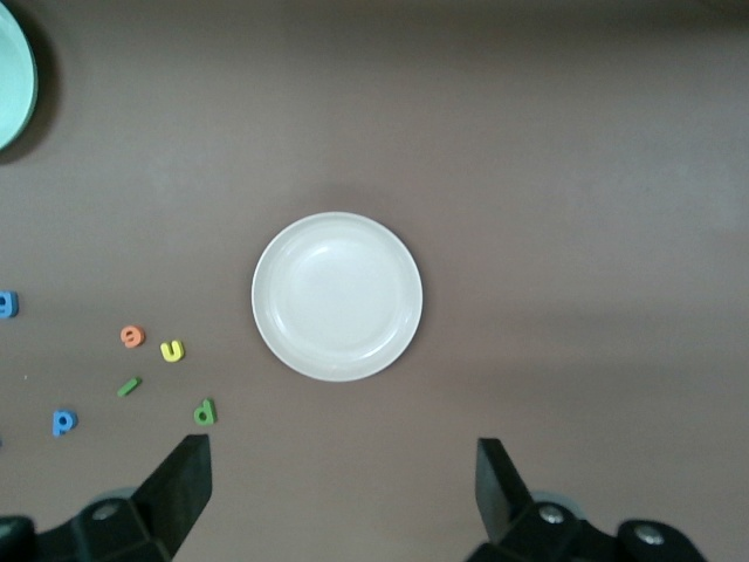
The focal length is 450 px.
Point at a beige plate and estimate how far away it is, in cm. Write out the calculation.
Pixel: (337, 297)
Opposite edges: (252, 297), (423, 297)
Span in the image = 423 - 252 = 171 px
Real span ~ 20.0 cm
Distance from the camera = focal length * real span / span in the image = 450 * 20.0 / 171 = 52.6 cm
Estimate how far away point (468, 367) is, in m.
0.556
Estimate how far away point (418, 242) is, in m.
0.540
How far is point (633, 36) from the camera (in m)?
0.504
